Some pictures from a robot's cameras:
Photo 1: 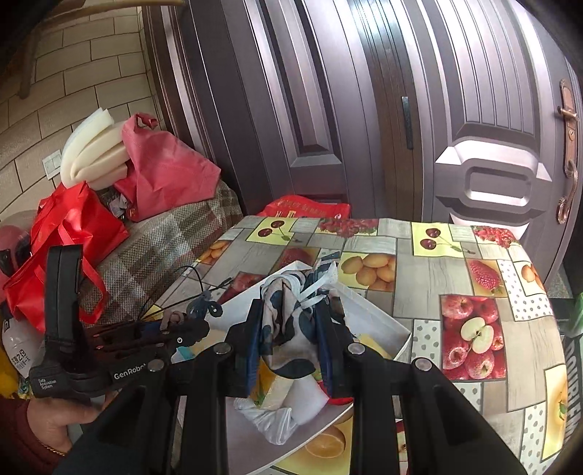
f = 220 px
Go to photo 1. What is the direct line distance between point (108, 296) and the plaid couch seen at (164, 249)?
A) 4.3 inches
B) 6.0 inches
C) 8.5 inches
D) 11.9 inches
C

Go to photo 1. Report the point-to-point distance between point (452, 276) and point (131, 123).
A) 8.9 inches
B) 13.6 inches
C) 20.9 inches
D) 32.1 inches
D

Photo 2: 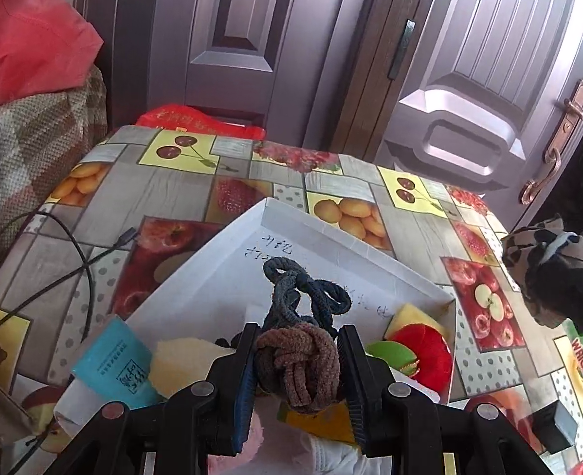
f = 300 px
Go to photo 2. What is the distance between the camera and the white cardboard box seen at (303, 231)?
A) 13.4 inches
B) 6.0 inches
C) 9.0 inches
A

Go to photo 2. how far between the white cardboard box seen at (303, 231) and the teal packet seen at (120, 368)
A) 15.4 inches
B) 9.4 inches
B

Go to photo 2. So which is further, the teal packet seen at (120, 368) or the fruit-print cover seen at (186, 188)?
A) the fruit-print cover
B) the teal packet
A

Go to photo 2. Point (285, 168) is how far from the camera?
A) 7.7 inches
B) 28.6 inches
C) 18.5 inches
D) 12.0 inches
C

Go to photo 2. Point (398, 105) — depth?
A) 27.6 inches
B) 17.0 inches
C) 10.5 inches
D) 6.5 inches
A

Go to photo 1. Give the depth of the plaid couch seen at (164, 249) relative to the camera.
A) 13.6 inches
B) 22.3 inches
B

